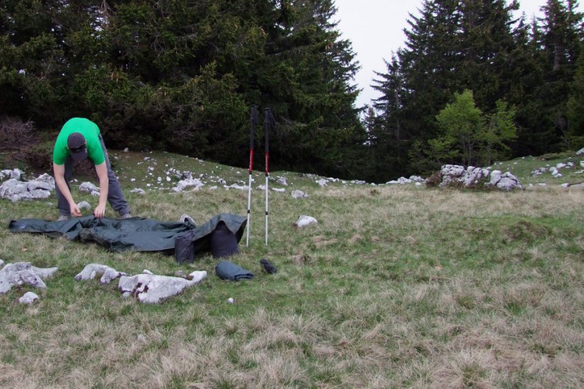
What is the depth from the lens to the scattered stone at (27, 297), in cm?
421.9
